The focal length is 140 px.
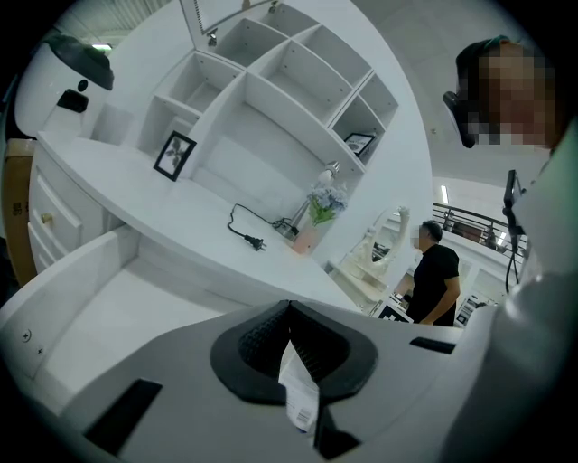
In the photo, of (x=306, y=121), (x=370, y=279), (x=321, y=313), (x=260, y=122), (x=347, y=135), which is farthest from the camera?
(x=370, y=279)

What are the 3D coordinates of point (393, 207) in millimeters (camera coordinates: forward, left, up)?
(1040, -949, 230)

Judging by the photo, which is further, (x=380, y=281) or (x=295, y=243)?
(x=380, y=281)

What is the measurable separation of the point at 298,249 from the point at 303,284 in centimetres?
27.5

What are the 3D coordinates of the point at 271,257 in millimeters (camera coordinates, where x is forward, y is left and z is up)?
(339, 42, -61)

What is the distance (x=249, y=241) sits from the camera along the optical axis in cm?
31.2

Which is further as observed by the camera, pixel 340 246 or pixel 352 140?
pixel 340 246

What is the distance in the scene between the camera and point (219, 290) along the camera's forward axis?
0.895 feet

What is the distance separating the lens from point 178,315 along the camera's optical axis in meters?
0.18

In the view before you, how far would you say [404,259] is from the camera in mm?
1386

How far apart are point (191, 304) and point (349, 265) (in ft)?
3.48

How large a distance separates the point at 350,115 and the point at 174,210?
3.119 ft

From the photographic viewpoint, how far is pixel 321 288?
1.129 feet

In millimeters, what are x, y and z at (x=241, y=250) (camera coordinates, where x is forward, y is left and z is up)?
(270, 95, -35)

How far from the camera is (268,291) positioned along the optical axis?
0.714ft

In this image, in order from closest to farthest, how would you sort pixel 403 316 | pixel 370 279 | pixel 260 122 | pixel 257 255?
1. pixel 403 316
2. pixel 257 255
3. pixel 260 122
4. pixel 370 279

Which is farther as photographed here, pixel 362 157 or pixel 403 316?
pixel 362 157

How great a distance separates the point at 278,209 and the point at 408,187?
1330mm

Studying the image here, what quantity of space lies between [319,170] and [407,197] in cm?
106.7

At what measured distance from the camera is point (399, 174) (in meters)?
0.98

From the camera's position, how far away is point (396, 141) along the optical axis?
857mm

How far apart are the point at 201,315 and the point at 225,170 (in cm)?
67.3

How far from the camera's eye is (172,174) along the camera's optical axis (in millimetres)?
368
